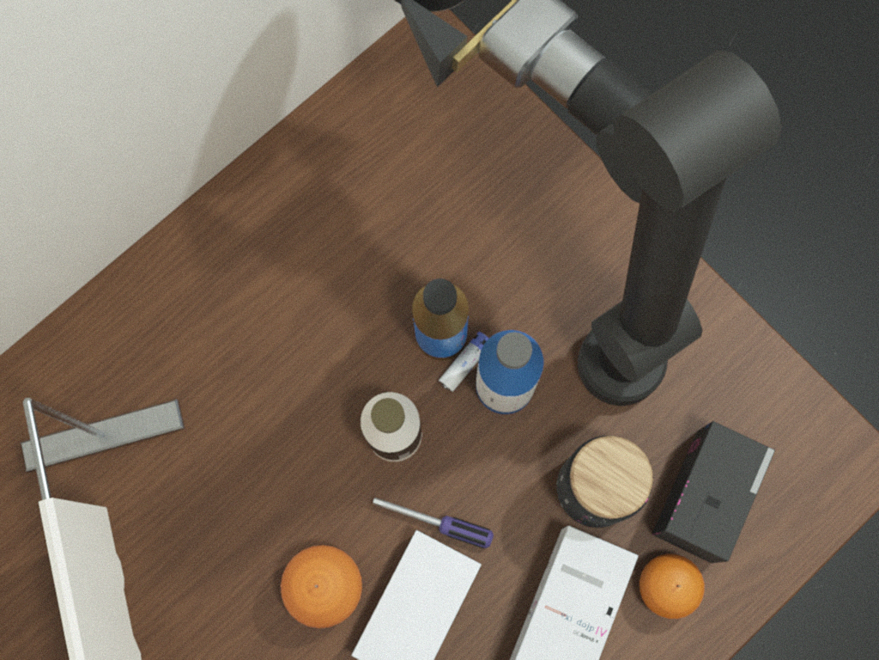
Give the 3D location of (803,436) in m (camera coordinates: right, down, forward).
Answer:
(0.364, 0.106, 1.110)

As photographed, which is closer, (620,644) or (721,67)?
(721,67)

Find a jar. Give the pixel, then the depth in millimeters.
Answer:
(604,481), 987 millimeters

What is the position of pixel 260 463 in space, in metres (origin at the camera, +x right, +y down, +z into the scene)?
(-0.178, 0.133, 1.109)

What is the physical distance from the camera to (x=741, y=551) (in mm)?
1085

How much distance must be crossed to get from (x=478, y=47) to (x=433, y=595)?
0.501m

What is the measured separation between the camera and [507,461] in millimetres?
1107

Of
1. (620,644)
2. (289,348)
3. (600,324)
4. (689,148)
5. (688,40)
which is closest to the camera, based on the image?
(689,148)

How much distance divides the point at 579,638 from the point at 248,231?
527 millimetres

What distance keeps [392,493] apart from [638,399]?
25.9 cm

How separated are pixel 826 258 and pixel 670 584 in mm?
951

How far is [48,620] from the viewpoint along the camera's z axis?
3.532 feet

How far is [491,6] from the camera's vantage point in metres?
1.913

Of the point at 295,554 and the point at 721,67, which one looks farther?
the point at 295,554

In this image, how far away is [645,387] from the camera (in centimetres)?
108.7

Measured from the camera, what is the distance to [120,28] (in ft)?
2.821

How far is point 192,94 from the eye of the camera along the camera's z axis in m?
1.016

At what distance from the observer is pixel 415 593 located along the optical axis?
104.0 cm
